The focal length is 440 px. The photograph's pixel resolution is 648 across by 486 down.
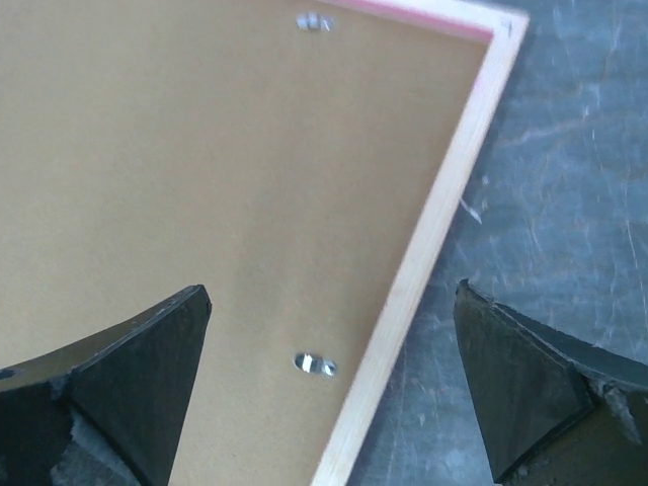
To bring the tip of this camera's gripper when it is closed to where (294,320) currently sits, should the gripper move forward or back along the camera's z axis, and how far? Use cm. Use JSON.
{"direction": "forward", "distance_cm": 9.6}

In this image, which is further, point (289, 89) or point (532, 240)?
point (289, 89)

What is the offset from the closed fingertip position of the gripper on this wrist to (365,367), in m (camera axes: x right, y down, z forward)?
(0.019, 0.047, 0.076)

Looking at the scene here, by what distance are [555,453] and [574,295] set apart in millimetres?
167

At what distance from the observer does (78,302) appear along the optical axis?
0.896ft

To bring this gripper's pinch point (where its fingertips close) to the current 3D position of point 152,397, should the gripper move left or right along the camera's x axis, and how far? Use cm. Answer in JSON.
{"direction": "left", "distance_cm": 4.3}

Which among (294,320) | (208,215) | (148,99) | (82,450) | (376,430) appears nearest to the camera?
(82,450)

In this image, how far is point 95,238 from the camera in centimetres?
28.0

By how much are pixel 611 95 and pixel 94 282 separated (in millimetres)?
324

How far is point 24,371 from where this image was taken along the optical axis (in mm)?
78

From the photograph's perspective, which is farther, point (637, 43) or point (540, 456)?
point (637, 43)

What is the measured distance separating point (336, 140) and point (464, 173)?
0.078m

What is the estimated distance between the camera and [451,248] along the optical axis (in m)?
0.239

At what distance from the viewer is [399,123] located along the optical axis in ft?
0.854

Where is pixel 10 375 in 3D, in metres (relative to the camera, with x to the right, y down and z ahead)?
(-0.054, 0.023, 0.075)

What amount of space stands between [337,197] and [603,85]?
16.4cm

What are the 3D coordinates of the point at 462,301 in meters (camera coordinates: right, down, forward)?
(0.045, 0.019, 0.140)

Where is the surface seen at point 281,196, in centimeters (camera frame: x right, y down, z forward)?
(-2.5, -2.8, 26.4)

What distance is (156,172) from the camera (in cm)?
28.2

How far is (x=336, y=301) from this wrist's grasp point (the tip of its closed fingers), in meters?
0.096

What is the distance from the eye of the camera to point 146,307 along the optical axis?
0.265 m

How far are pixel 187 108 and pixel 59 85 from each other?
92 millimetres

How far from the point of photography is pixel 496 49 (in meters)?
0.252

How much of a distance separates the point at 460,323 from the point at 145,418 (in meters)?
0.095

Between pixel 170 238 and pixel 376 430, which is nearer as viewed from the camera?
pixel 376 430

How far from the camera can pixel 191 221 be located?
0.889 feet

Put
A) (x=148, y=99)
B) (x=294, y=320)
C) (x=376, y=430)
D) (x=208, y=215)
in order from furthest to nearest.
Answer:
1. (x=148, y=99)
2. (x=208, y=215)
3. (x=294, y=320)
4. (x=376, y=430)
